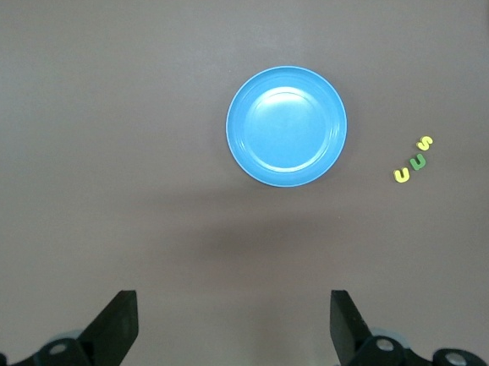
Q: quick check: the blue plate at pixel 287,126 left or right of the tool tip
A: That's right.
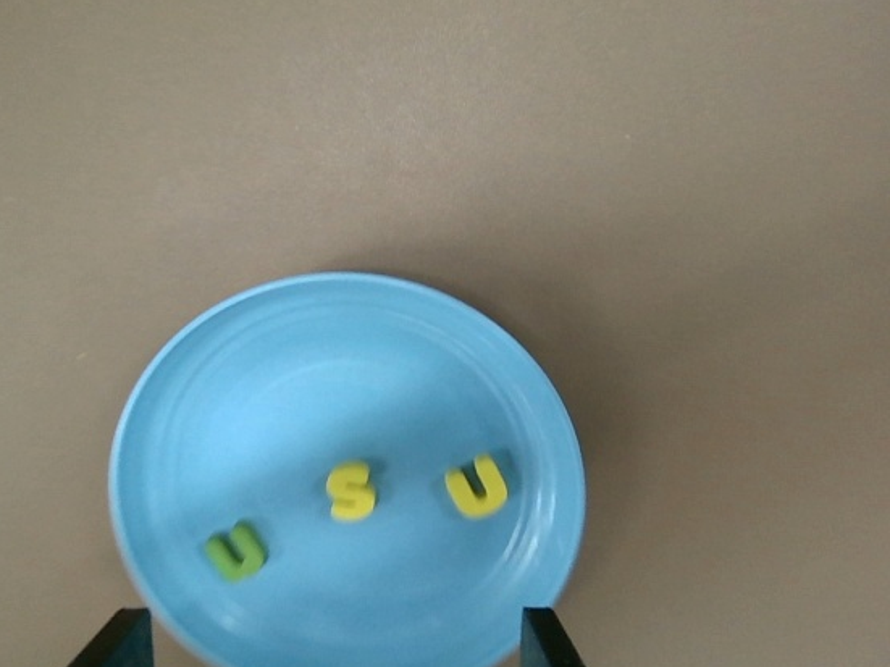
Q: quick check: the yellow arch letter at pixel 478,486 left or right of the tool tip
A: That's right.
